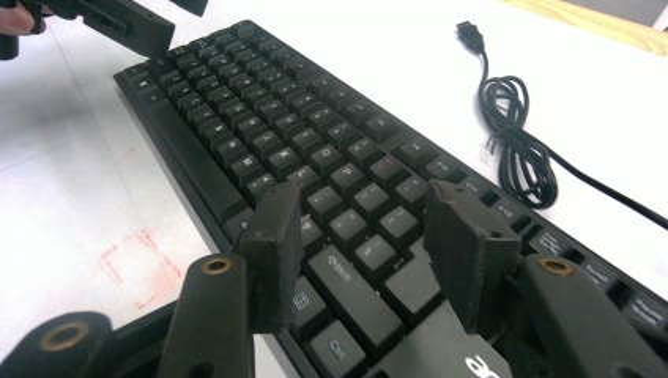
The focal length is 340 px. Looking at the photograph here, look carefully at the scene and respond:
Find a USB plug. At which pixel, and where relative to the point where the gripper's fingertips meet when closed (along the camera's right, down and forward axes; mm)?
[471,37], offset (112, -139, 186)

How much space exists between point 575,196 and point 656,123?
4.04 inches

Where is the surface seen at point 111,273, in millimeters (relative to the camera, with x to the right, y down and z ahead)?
(-115, 44, 175)

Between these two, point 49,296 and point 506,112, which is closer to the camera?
point 49,296

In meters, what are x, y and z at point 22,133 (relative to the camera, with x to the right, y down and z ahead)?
(-0.229, -0.041, 0.251)

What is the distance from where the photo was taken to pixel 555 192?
0.170 m

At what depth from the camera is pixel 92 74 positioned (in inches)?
11.75

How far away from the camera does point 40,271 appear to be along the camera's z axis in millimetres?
177

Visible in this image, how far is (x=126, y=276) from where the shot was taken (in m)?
0.174

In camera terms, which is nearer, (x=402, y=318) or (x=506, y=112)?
(x=402, y=318)

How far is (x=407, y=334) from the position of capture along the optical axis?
0.439ft

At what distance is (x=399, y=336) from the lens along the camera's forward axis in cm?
13.2

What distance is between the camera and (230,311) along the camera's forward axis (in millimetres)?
58

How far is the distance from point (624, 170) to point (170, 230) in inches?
10.60

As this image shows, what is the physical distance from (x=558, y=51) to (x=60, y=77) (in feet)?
1.421

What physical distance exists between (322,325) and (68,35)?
0.398 metres

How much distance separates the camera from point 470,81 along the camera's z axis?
268mm

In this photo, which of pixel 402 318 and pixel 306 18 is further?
pixel 306 18
